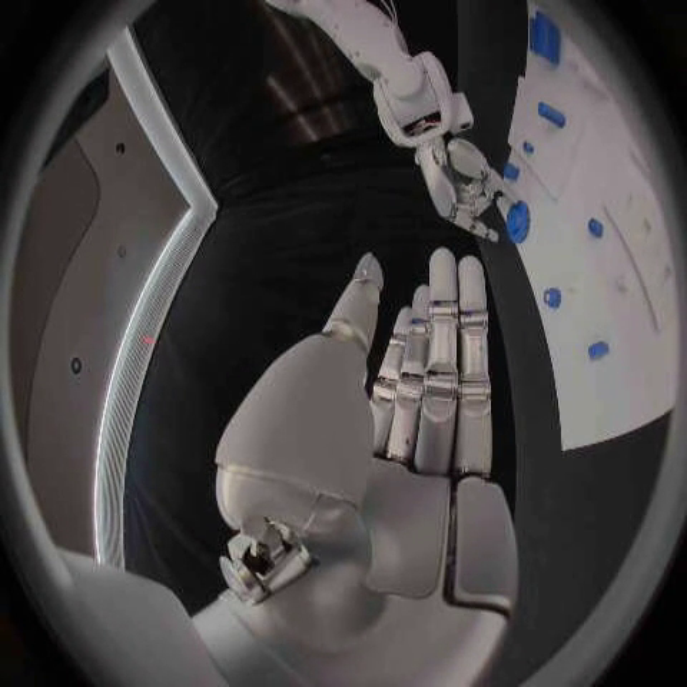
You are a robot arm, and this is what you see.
How far back from the lens is the spot at (x=246, y=223), in mm? Approximately 1156 mm.
Report the depth value at the spot at (x=222, y=213). Use mm. Approximately 1329 mm.
Distance of the spot at (x=514, y=315) from camera < 600 mm? True or false? True.
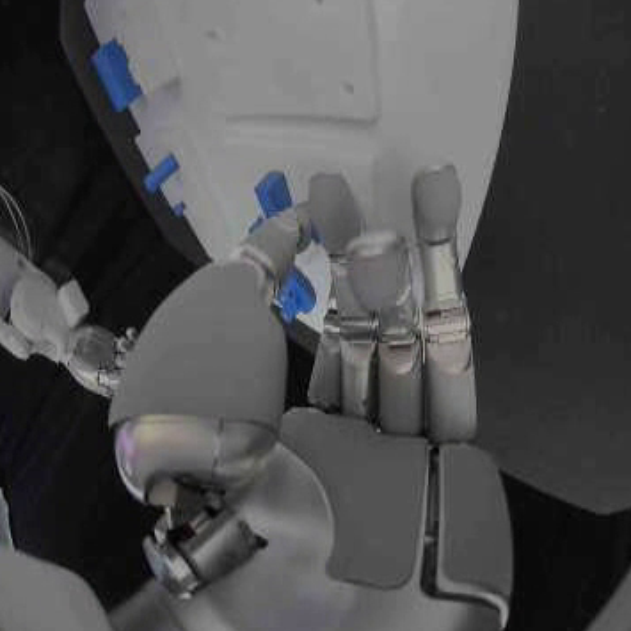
How far back from the lens is the spot at (x=427, y=79), in mm? Approximately 66 mm.
Report the depth value at the spot at (x=144, y=311). Use mm. Approximately 961 mm.
Distance of the spot at (x=139, y=143) from camera < 600 mm? True or false? True.
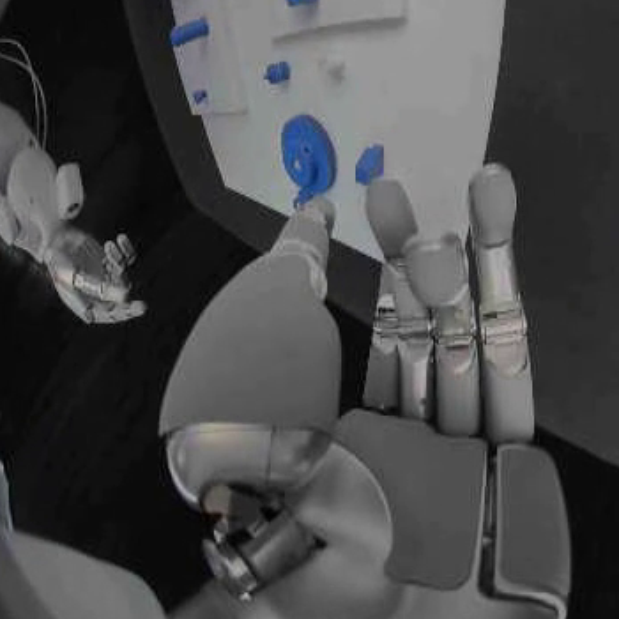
How far back from the lens is the spot at (x=534, y=108), in mm? Approximately 69 mm.
Report the depth value at the spot at (x=554, y=260). Use mm. Approximately 104 mm.
Distance of the spot at (x=289, y=129) from camera < 93 mm? True or false? False.
